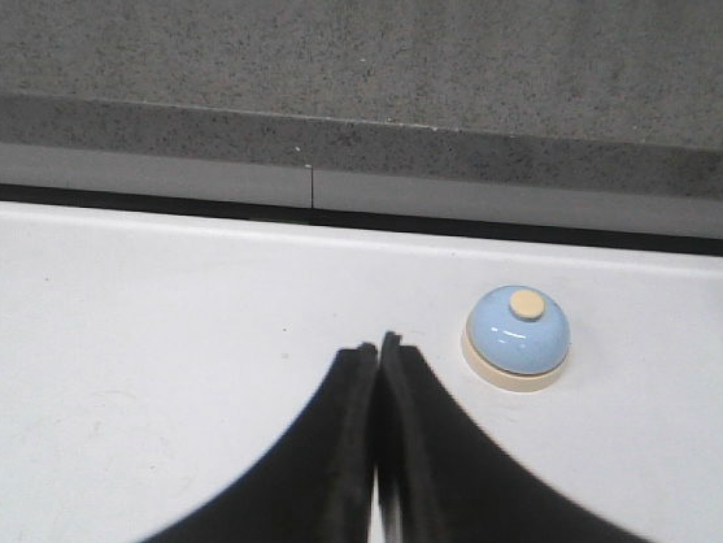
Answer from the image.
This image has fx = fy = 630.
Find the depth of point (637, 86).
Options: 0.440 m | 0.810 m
0.440 m
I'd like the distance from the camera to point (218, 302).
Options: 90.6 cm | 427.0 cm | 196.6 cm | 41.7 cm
41.7 cm
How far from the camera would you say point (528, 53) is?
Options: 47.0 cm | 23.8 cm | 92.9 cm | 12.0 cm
47.0 cm
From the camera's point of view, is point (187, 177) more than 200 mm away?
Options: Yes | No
Yes
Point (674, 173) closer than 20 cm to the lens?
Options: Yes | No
No
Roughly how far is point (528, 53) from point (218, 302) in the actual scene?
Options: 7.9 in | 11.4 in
11.4 in
